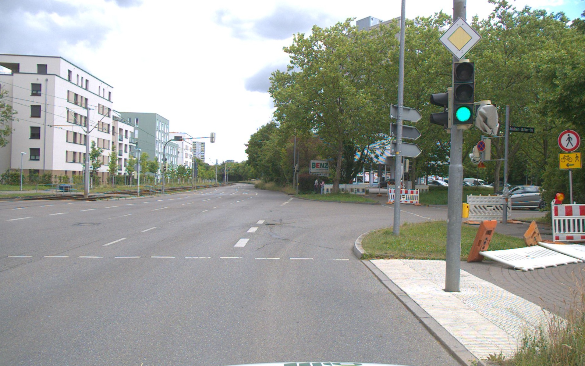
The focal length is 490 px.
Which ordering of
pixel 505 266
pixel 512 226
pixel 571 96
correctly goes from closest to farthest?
pixel 505 266, pixel 571 96, pixel 512 226

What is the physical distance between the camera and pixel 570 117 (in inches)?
602

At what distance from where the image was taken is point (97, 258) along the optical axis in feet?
31.8

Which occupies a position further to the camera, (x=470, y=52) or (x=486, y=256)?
(x=486, y=256)

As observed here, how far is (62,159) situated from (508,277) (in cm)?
7429

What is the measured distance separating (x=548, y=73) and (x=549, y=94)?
2.72 metres

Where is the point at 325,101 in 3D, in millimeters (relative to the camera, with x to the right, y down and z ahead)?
(2371, -6191, 40801)

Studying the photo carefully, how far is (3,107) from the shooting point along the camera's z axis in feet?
206

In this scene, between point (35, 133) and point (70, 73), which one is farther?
point (70, 73)

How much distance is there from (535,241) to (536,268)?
186 cm

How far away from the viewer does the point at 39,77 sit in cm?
6878

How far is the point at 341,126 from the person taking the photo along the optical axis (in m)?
45.4

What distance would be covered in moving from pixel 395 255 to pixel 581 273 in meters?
6.19

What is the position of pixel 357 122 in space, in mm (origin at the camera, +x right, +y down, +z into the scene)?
(4800, -4385, 39428)

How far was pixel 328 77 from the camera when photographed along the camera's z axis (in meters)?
40.5

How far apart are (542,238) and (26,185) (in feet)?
221

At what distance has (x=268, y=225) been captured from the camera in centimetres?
1703

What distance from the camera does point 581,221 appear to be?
17.4 meters

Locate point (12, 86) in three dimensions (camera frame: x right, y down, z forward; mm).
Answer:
(-40675, -12778, 70275)

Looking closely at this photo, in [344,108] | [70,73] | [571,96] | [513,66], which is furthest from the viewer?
[70,73]

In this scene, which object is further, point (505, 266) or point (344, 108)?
point (344, 108)

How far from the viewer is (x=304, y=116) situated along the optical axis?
4158 cm

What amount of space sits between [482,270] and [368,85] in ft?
121
